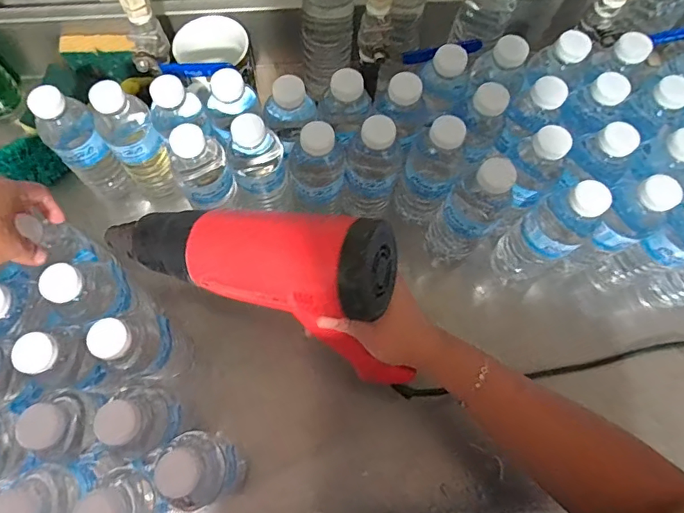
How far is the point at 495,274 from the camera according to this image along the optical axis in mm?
579

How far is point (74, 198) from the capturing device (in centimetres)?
57.1

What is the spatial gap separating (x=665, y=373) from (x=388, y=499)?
32.7 centimetres

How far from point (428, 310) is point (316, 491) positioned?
233mm

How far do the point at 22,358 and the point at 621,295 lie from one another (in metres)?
0.598

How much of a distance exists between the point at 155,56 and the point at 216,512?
47.9cm

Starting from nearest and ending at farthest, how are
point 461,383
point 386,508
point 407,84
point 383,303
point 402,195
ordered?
point 383,303, point 461,383, point 407,84, point 386,508, point 402,195

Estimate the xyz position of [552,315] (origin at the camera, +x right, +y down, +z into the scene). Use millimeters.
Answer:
(242, 66, 574)

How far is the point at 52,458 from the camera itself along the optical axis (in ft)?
1.204

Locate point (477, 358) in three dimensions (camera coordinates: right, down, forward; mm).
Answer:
(109, 82, 404)

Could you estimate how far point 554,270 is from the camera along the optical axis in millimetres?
574

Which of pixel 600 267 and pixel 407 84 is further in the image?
pixel 600 267

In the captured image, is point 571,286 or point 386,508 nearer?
point 386,508

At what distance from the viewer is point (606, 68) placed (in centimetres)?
49.3

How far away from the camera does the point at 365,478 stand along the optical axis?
0.504 metres

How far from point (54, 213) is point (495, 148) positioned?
440mm

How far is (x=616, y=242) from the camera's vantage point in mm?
475

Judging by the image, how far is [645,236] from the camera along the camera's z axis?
0.488m

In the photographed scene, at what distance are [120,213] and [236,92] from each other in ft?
0.845

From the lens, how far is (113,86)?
435 mm

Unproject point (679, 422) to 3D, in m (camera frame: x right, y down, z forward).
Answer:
(0.352, 0.172, 0.537)

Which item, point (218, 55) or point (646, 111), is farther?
point (218, 55)

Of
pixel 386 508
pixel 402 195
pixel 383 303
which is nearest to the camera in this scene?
pixel 383 303
